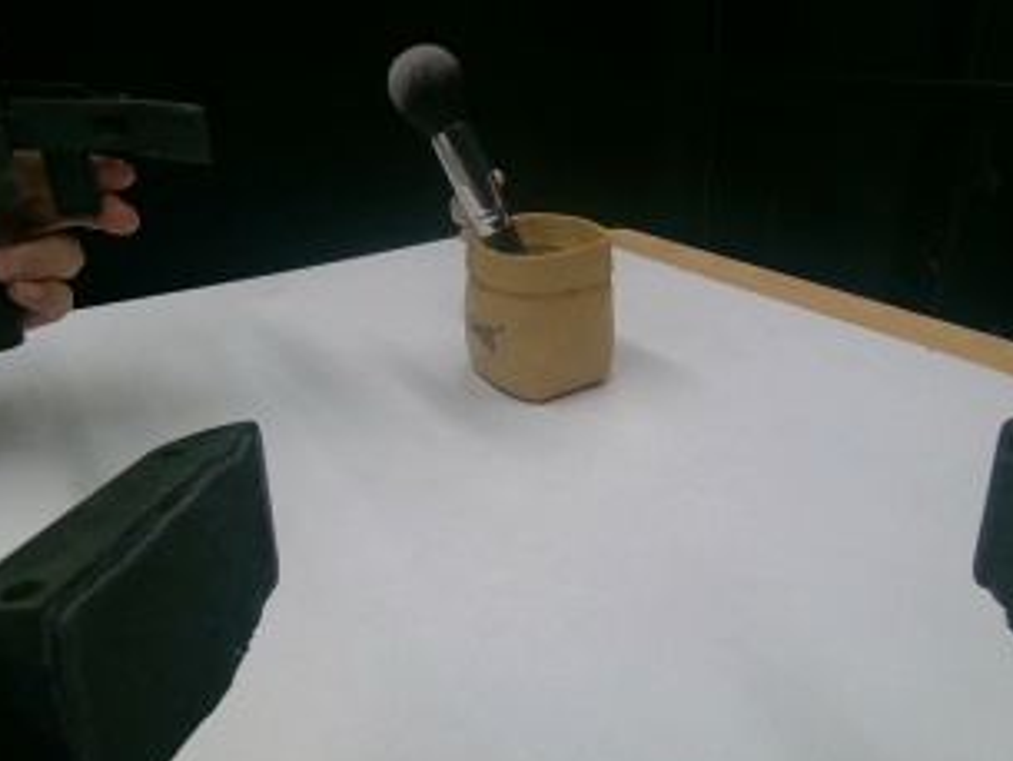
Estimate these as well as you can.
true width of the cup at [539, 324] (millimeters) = 74
